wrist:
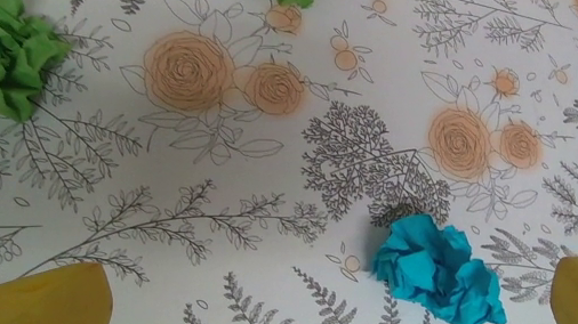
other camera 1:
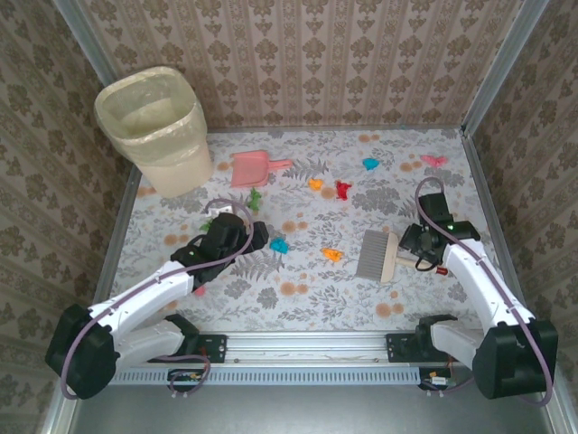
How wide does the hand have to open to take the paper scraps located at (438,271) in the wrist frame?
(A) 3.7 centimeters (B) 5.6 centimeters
A
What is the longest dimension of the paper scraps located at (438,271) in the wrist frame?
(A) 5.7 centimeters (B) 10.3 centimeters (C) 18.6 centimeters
A
